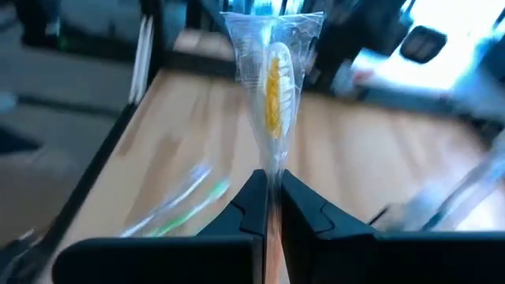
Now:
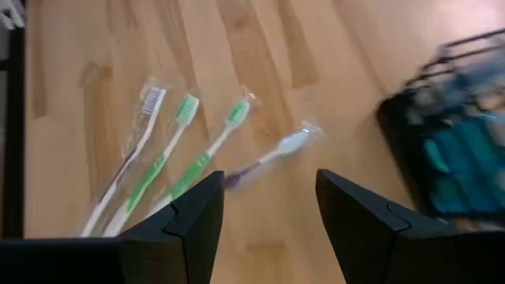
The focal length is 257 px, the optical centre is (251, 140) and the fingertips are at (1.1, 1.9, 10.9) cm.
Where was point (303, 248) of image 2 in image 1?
out of view
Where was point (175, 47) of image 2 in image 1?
[226, 147]
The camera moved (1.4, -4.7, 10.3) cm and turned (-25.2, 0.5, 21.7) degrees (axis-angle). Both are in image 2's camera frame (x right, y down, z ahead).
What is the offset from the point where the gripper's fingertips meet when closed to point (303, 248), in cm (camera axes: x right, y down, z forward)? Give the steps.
In image 1: out of view, so can't triangulate
Depth ≈ 22.1 cm
Right of the camera = (x − centre x) × depth / focal length = (303 − 251) × 22.1 / 257 = 4.5 cm
Down from the camera = (y − centre y) × depth / focal length = (248 − 140) × 22.1 / 257 = 9.3 cm
Offset = (right, down, depth) − fingertips = (4.5, 9.3, 22.1) − (1.1, 1.9, 10.9) = (3.4, 7.4, 11.2) cm
Would the fingertips close on that exact spot? no
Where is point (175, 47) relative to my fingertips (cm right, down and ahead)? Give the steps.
In image 1: (226, 147)
Lens distortion: small
Corrected for the turn = (226, 147) rotated by (25.2, -0.5, -21.7) degrees = (204, 41)
Parallax in x = 204 − 175 = 29 px
Pixels from centre = 204 − 251 = -47 px
Depth = (focal length × move right − pixels from centre × move ahead) / parallax = (257 × 1.4 − (-47) × 10.3) / 29 = (359.8 − (-484.1)) / 29 = 843.9 / 29 = 29.1 cm
Right of the camera = (x − centre x) × depth / focal length = (175 − 251) × 29.1 / 257 = -8.6 cm
Down from the camera = (y − centre y) × depth / focal length = (47 − 140) × 29.1 / 257 = -10.5 cm
Offset = (right, down, depth) − fingertips = (-8.6, -10.5, 29.1) − (1.1, 1.9, 10.9) = (-9.7, -12.4, 18.2) cm
Would the fingertips close on that exact spot? no
